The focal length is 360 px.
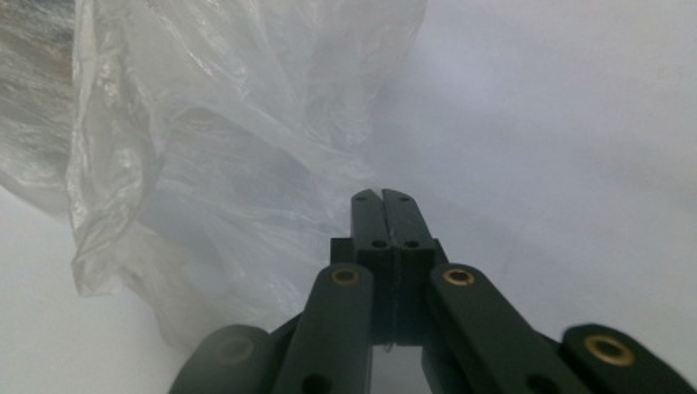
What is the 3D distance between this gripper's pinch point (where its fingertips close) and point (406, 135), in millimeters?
62

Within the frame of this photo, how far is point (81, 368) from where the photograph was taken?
0.120 meters

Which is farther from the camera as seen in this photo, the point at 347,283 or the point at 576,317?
the point at 576,317

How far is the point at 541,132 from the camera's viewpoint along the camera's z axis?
15.5 centimetres

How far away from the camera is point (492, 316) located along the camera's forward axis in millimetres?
59

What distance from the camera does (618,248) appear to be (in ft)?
0.417

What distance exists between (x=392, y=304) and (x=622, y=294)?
3.60 inches

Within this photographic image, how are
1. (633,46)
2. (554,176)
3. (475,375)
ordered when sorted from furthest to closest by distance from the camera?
(633,46)
(554,176)
(475,375)

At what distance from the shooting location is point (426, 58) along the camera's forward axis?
186 millimetres

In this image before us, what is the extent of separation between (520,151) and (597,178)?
1.20 inches

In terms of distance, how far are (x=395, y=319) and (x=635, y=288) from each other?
9.5 cm

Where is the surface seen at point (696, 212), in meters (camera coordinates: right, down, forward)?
(0.129, 0.006, 0.132)

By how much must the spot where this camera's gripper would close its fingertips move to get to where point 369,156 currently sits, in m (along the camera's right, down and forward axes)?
(0.000, -0.024, 0.043)

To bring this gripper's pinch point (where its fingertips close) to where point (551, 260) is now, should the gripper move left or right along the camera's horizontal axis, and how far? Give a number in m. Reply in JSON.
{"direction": "right", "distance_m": 0.064}

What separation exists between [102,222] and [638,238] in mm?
195

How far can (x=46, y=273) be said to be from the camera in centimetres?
14.0

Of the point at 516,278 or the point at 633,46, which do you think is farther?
the point at 633,46

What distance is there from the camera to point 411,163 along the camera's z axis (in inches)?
6.03

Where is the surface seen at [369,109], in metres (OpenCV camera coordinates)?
(0.010, -0.042, 0.170)

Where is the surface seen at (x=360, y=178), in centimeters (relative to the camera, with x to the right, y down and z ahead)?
(0.5, -0.8, 14.7)

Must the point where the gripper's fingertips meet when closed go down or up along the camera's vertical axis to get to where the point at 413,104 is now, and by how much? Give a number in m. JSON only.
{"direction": "up", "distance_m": 0.051}

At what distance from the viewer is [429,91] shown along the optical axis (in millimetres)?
173

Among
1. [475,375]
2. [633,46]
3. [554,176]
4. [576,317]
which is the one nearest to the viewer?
[475,375]

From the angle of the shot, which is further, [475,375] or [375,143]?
[375,143]

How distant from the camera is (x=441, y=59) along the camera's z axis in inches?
7.24

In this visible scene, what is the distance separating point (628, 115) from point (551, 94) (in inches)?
1.29

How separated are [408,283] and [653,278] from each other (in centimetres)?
10.0
